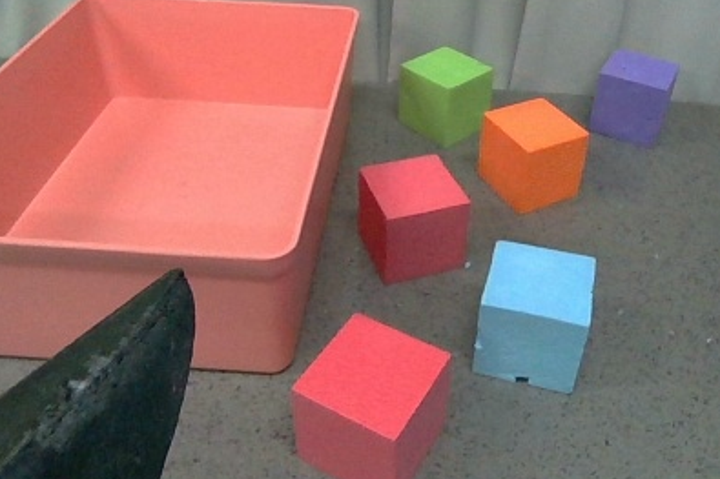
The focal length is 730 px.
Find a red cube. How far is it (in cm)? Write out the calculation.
Pixel: (372, 396)
Edges: (331, 474), (407, 335)
Size in pixels = √((407 - 331)² + (474 - 335)²) = 158 px
Actual size ≈ 8.0 cm
Depth = focal length · actual size / size in pixels = 730 · 8.0 / 158 = 37.0 cm
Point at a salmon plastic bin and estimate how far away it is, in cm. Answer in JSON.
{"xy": [161, 135], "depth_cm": 64.5}
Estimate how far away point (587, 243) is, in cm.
55.3
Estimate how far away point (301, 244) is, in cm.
40.2
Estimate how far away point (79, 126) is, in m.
0.625
